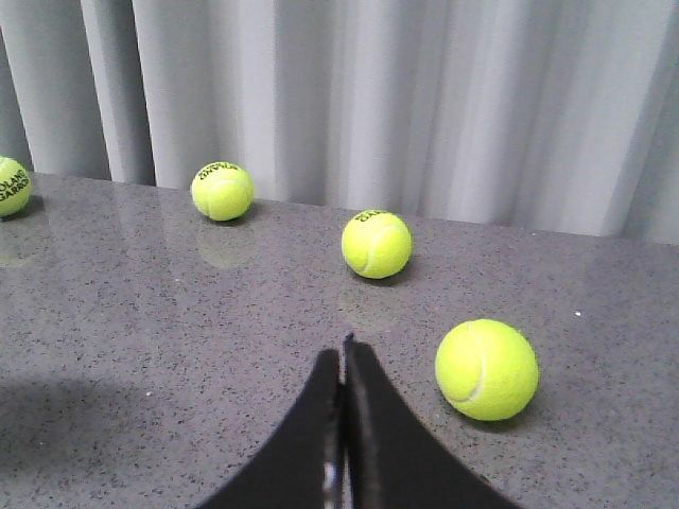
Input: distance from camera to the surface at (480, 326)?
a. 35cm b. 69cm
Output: a
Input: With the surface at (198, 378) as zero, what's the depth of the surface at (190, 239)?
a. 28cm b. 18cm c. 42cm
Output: b
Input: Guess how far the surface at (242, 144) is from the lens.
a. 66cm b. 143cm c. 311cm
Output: a
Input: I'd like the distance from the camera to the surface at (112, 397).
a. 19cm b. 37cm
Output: b
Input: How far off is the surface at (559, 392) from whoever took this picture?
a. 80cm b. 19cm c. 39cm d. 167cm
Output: c
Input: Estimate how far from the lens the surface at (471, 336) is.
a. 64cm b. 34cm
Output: b
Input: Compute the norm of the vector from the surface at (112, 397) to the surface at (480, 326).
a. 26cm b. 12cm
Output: a
